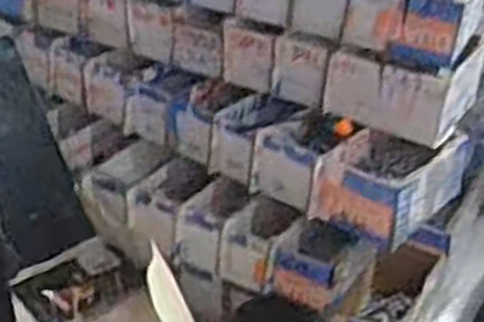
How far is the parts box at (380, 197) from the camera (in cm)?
98.0
